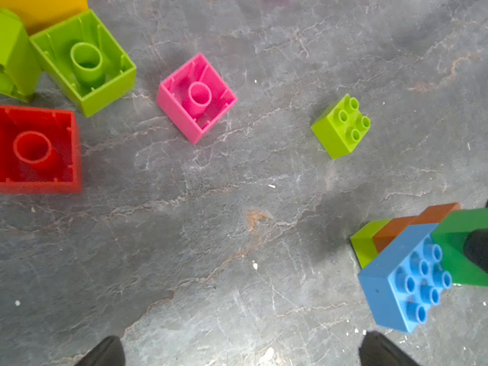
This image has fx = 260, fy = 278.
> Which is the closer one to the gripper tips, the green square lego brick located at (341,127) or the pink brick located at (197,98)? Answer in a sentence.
Weighing the green square lego brick located at (341,127) against the pink brick located at (197,98), the one closer to the hand is the pink brick.
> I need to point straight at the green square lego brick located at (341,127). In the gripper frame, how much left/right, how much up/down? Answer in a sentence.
It's 2.9 inches right and 1.9 inches up in the gripper's frame.
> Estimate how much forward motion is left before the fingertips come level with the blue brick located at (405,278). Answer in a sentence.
Along the tool axis, the blue brick located at (405,278) sits beyond the tool tip by 1.7 inches.
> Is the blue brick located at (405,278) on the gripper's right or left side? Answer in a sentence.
Relative to the gripper, the blue brick located at (405,278) is on the right.
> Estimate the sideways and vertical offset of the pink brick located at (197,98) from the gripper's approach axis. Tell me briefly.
Move 1.0 inches left and 2.8 inches up.
